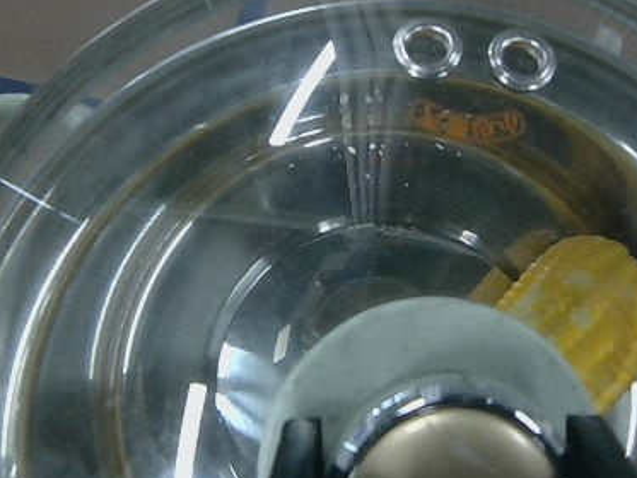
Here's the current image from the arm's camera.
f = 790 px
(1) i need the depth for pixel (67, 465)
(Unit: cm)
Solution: Its depth is about 22.7 cm.
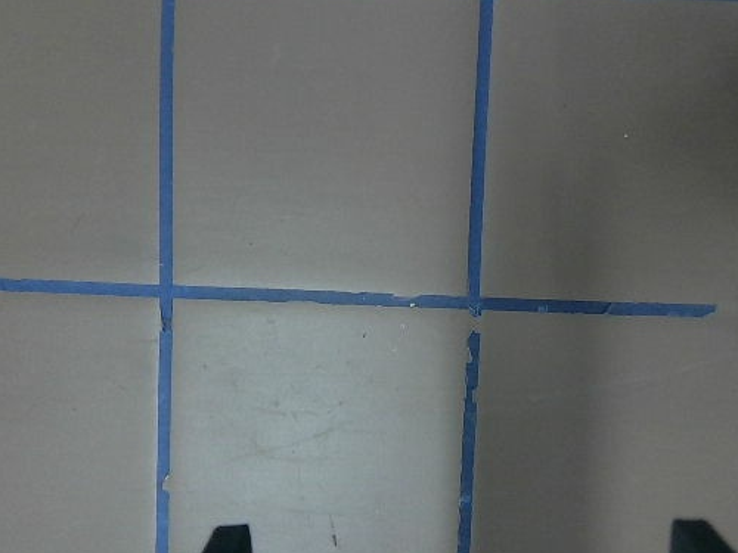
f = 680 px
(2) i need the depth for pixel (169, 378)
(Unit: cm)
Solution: Its depth is about 54.3 cm.
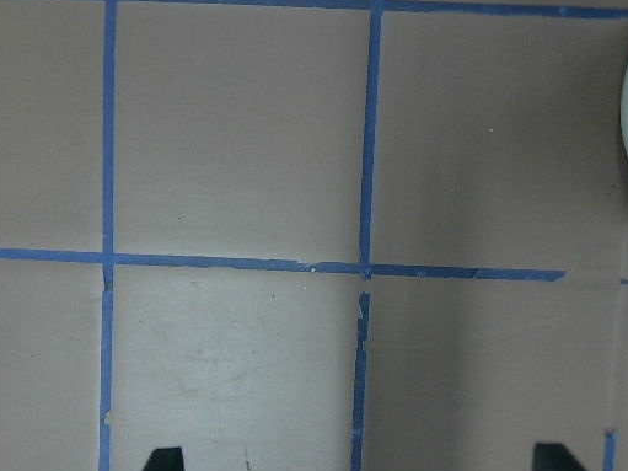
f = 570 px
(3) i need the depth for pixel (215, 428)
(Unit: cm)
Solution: Its depth is about 53.6 cm.
